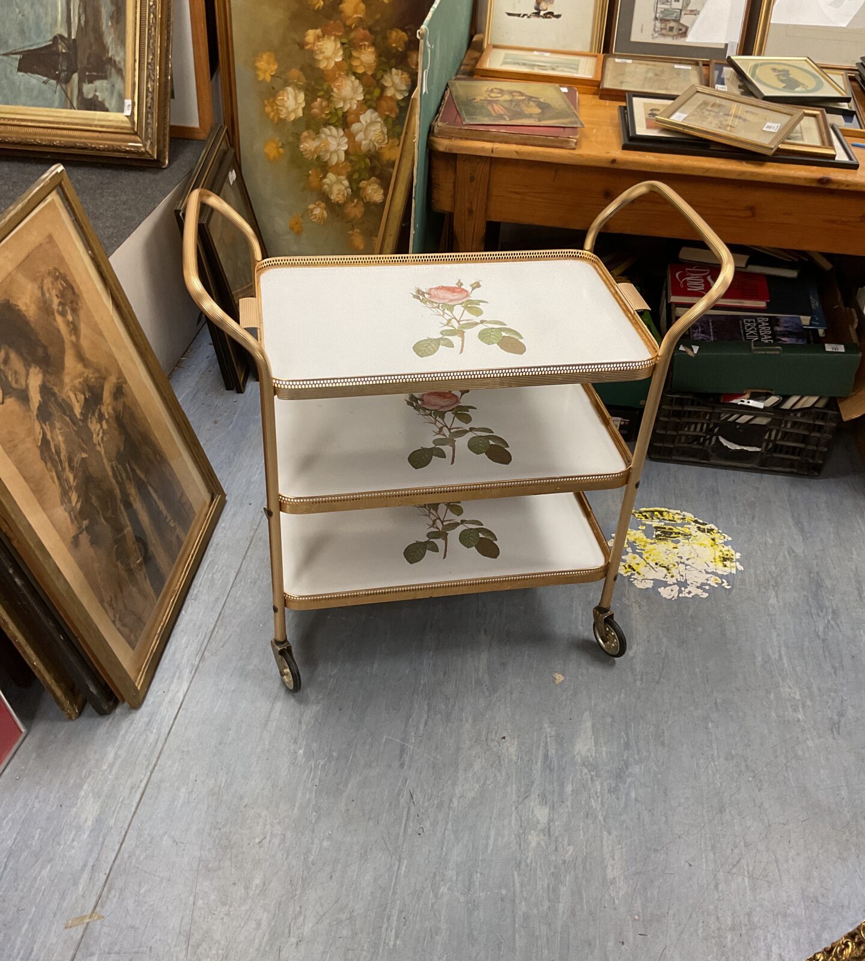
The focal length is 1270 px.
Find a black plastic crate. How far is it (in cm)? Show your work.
Location: (741, 439)
Endpoints: (655, 430), (831, 441)
Size in the image = √((831 - 655)² + (441 - 430)²) = 176 px
True size ≈ 38.5 cm
Depth = focal length × true size / size in the image = 1270 × 38.5 / 176 = 277.8 cm
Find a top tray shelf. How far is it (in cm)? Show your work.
Location: (446, 323)
Endpoints: (262, 323), (639, 323)
Size in the image = 639 - 262 = 377 px
True size ≈ 61.3 cm
Depth = focal length × true size / size in the image = 1270 × 61.3 / 377 = 206.5 cm
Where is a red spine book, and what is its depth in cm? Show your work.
Location: (706, 277)
Endpoints: (670, 280), (768, 293)
Size in the image = √((768 - 670)² + (293 - 280)²) = 99 px
True size ≈ 21.5 cm
Depth = focal length × true size / size in the image = 1270 × 21.5 / 99 = 275.8 cm
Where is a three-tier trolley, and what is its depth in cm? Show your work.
Location: (441, 415)
Endpoints: (264, 446), (664, 377)
Size in the image = √((664 - 264)² + (446 - 377)²) = 406 px
True size ≈ 69.0 cm
Depth = focal length × true size / size in the image = 1270 × 69.0 / 406 = 215.8 cm
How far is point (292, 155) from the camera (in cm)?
294.8
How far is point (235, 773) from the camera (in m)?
2.162
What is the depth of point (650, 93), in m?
2.636
